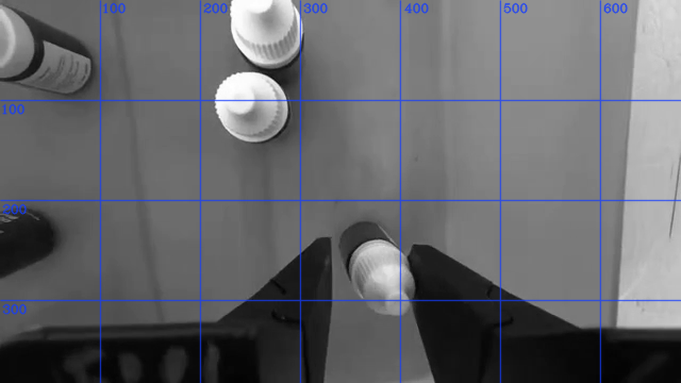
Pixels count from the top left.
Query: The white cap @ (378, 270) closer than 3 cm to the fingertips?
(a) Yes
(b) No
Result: a
